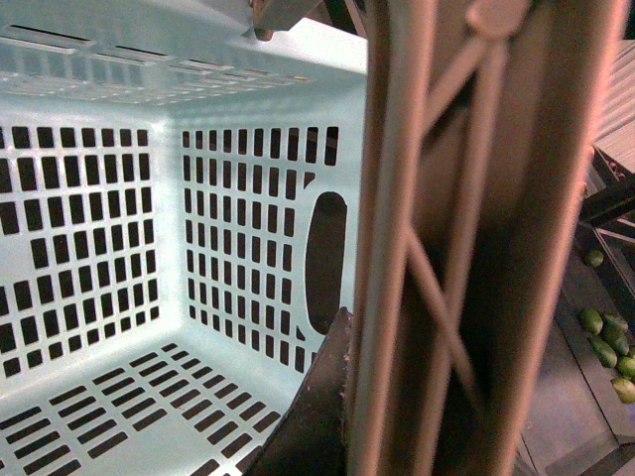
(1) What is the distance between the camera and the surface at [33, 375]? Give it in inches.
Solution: about 11.2 in
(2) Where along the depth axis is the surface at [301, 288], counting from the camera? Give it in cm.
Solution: about 28.0 cm
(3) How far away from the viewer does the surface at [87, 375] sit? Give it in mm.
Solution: about 305 mm
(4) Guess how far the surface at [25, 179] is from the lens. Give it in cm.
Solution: about 25.5 cm
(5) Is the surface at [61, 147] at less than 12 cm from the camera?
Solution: no
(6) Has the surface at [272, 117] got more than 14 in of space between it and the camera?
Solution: no
